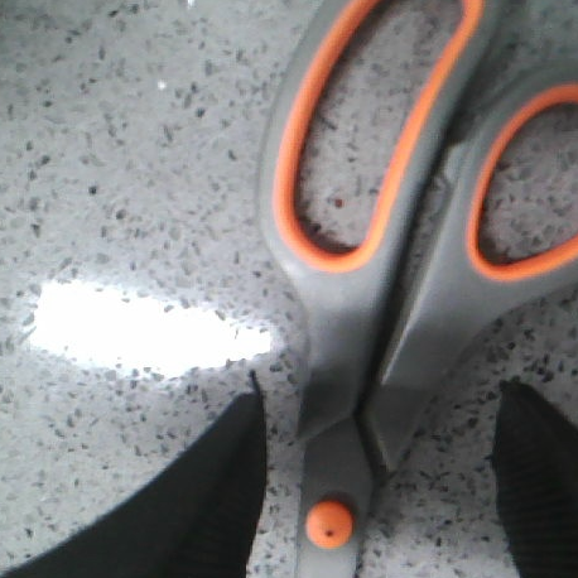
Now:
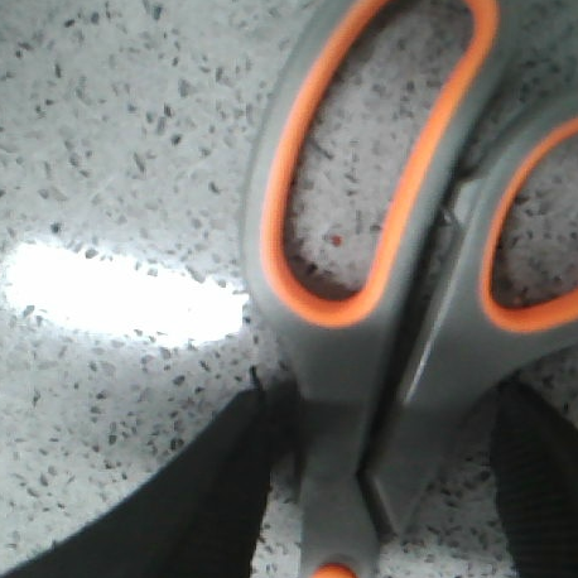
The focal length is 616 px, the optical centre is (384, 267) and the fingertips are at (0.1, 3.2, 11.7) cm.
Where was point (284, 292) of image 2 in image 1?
[293, 242]
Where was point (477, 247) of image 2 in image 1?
[465, 202]
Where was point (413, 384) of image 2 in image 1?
[405, 331]
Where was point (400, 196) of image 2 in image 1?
[396, 160]
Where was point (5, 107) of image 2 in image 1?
[55, 85]
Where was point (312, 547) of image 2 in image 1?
[312, 486]
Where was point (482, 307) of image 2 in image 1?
[469, 257]
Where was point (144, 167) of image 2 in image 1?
[171, 137]
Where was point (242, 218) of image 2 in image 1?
[256, 182]
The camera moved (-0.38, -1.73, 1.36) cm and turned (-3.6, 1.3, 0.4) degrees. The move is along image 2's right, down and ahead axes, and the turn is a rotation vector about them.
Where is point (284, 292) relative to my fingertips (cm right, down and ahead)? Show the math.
Match in image 1: (293, 242)
Lens distortion: small
Corrected for the turn = (293, 242) rotated by (3.6, -1.3, -0.4) degrees = (278, 204)
Shift in y = 204 - 292 = -88 px
Pixels from centre = 204 - 267 = -63 px
Depth = (focal length × move down - pixels from centre × move ahead) / shift = (616 × (-1.73) - (-63) × 1.36) / (-88) = (-1065.68 - (-85.68)) / (-88) = -980 / (-88) = 11.1 cm
Right of the camera = (x - centre x) × depth / focal length = (284 - 384) × 11.1 / 616 = -1.8 cm
Down from the camera = (y - centre y) × depth / focal length = (292 - 267) × 11.1 / 616 = 0.5 cm
From the fingertips = (right, down, depth) - fingertips = (-1.8, 0.5, 11.1) - (0.1, 3.2, 11.7) = (-1.9, -2.7, -0.6) cm
Between the fingers? no
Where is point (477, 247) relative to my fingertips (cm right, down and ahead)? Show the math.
Match in image 1: (465, 202)
Lens distortion: small
Corrected for the turn = (465, 202) rotated by (3.6, -1.3, -0.4) degrees = (451, 162)
Shift in y = 162 - 247 = -85 px
Pixels from centre = 162 - 267 = -105 px
Depth = (focal length × move down - pixels from centre × move ahead) / shift = (616 × (-1.73) - (-105) × 1.36) / (-85) = (-1065.68 - (-142.8)) / (-85) = -922.88 / (-85) = 10.9 cm
Right of the camera = (x - centre x) × depth / focal length = (477 - 384) × 10.9 / 616 = 1.6 cm
Down from the camera = (y - centre y) × depth / focal length = (247 - 267) × 10.9 / 616 = -0.4 cm
From the fingertips = (right, down, depth) - fingertips = (1.6, -0.4, 10.9) - (0.1, 3.2, 11.7) = (1.5, -3.6, -0.8) cm
Between the fingers? no
